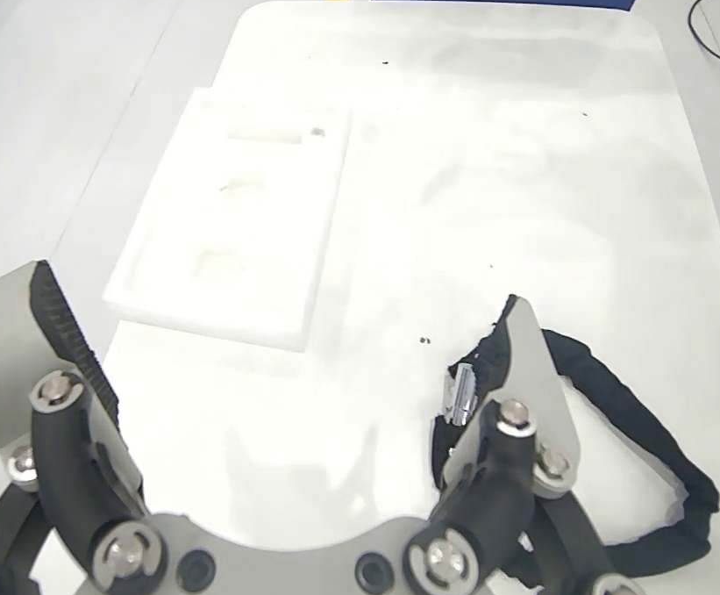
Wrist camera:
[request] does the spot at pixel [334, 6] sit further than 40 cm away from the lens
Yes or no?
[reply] yes
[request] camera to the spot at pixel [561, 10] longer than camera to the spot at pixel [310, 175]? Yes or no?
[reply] yes
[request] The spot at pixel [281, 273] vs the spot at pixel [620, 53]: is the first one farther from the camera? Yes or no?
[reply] no
